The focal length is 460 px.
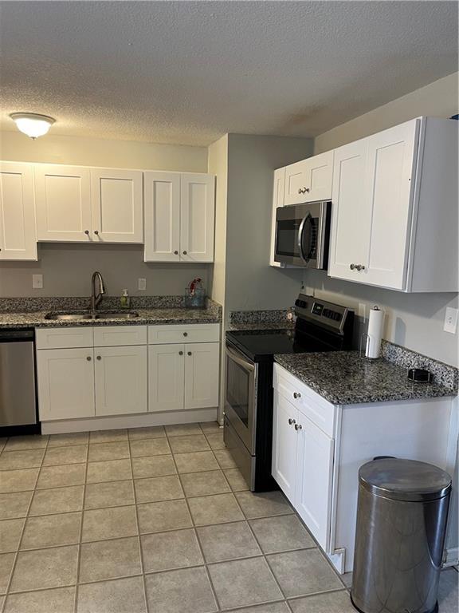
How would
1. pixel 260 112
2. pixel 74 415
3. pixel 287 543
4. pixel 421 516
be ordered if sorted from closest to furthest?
1. pixel 421 516
2. pixel 287 543
3. pixel 260 112
4. pixel 74 415

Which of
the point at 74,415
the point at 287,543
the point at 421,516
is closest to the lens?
the point at 421,516

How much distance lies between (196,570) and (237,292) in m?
2.10

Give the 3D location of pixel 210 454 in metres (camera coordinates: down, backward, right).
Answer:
(1.09, -3.40, -0.14)

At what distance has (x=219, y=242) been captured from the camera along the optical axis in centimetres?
388

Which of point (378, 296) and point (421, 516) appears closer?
point (421, 516)

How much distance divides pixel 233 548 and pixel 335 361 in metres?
1.12

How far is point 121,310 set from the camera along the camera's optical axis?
4.13m

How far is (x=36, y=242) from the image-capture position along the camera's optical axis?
3.71 metres

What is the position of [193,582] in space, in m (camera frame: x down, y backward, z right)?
(1.27, -2.13, -0.17)

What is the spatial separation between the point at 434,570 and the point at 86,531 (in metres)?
1.72

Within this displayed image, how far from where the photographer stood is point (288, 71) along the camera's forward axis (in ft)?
7.30

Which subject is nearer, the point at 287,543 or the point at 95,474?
the point at 287,543

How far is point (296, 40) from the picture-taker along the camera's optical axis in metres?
1.88

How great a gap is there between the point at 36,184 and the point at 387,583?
347 cm

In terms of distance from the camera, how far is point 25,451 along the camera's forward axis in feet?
11.1

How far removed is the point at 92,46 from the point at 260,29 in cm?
75

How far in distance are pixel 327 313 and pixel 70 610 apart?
7.27 feet

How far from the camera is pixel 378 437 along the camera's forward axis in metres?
2.14

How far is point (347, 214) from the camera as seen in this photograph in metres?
2.57

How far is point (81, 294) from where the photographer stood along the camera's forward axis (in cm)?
409

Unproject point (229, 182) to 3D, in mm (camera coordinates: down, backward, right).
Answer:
(-982, -3662, 3)

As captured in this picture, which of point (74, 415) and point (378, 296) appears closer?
point (378, 296)
